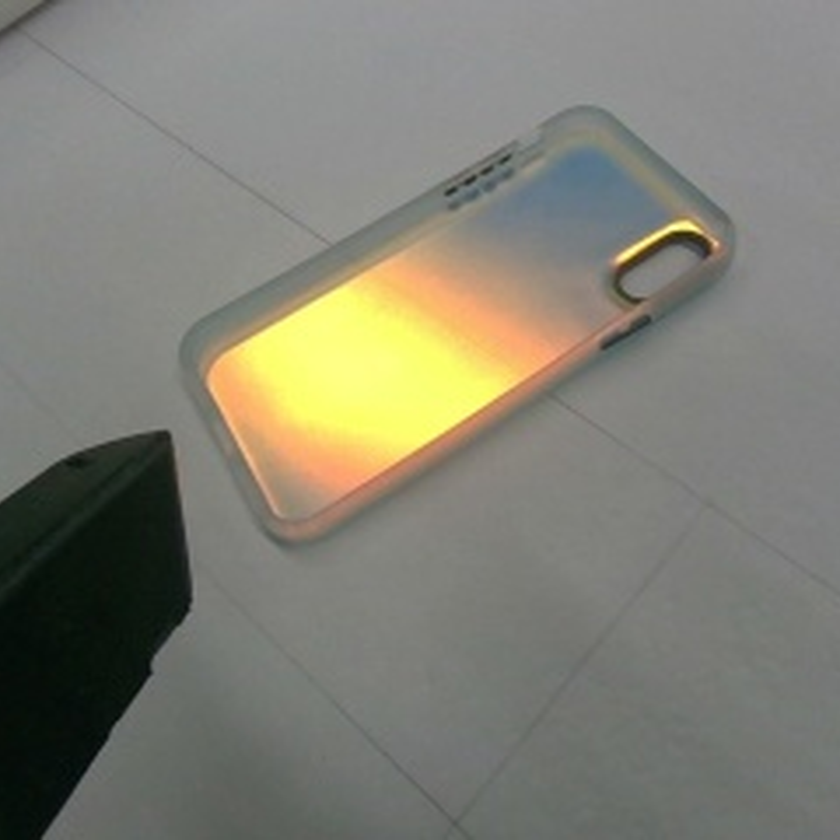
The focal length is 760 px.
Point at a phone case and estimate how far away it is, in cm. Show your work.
Position in the image: (369, 358)
Edge pixels: (224, 451), (666, 168)
Size in the image = √((666 − 224)² + (451 − 168)²) = 525 px
True size ≈ 15.3 cm
Depth = focal length × true size / size in the image = 760 × 15.3 / 525 = 22.1 cm
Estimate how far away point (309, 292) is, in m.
0.226
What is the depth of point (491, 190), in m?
0.235
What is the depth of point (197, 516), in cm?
20.0
